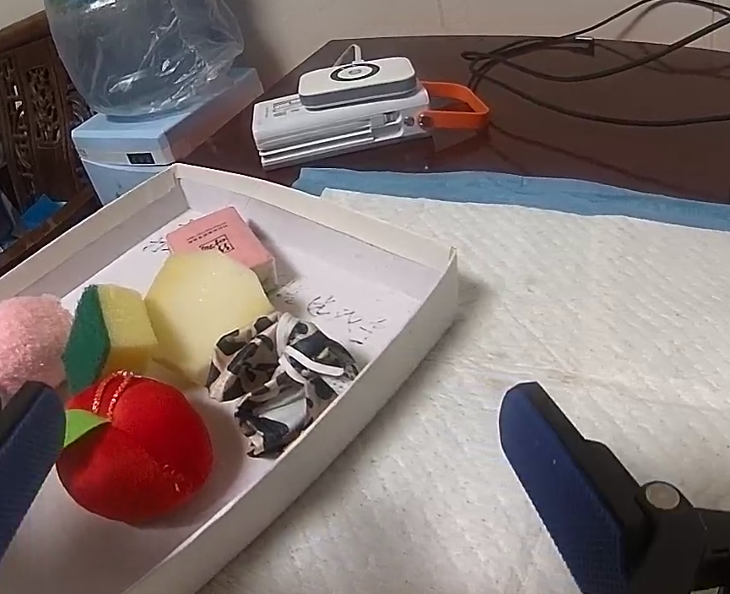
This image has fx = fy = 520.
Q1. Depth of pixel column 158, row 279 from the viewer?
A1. 253 mm

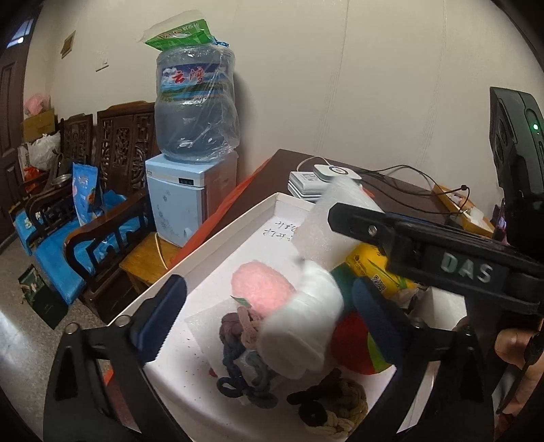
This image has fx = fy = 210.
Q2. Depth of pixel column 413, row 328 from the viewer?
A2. 60 mm

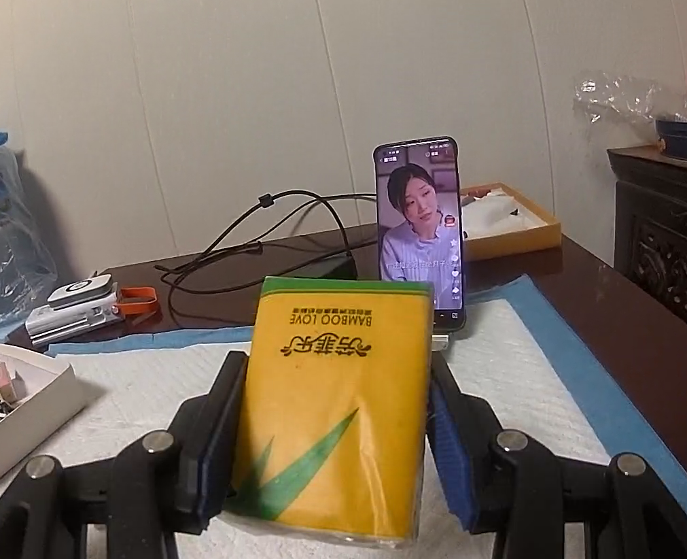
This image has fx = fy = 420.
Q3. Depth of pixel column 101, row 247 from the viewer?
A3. 863 mm

